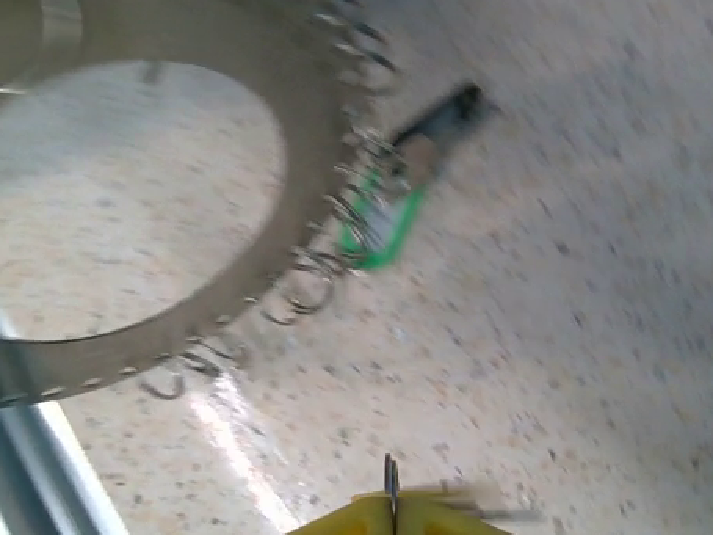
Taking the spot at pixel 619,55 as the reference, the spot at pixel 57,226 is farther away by 7.2 cm.
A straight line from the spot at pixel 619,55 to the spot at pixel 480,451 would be 14.4 cm long.
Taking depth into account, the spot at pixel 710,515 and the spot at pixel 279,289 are 16.0 cm apart.
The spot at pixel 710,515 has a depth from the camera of 16.5 cm.
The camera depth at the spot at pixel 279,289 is 23.5 cm.
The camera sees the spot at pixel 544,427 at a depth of 18.8 cm.
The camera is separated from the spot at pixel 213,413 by 23.0 cm.
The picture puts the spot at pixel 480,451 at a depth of 19.3 cm.
